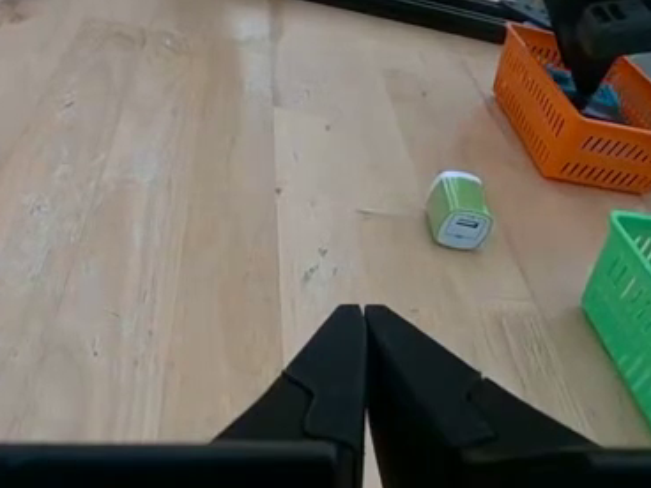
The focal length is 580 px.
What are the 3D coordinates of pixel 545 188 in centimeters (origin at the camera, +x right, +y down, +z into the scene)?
(15.5, -3.9, 40.9)

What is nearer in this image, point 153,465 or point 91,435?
point 153,465

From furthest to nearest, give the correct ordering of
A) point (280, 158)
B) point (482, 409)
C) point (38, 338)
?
point (280, 158) > point (38, 338) > point (482, 409)

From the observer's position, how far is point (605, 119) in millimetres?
445

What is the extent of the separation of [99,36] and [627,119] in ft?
1.34

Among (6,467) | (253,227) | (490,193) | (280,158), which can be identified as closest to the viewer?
(6,467)

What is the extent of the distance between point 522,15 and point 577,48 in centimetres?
25.9

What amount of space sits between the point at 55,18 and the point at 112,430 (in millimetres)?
331

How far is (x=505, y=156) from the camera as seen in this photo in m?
0.43

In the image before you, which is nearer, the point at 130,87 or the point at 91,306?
the point at 91,306

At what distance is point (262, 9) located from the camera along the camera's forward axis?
0.52m

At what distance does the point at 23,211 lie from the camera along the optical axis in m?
0.27

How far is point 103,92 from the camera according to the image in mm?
353

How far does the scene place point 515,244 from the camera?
1.147 ft

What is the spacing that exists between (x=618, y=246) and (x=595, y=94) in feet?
0.78

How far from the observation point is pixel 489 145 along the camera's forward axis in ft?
1.42

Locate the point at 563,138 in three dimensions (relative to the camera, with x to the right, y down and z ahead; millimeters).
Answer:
(160, -71, 391)

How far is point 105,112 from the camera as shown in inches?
13.30

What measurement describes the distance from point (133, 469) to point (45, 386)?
19.9 cm

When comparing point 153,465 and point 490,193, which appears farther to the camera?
point 490,193

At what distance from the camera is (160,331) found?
0.783ft

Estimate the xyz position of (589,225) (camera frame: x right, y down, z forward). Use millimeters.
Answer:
(176, -13, 388)

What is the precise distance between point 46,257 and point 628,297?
27.1 centimetres
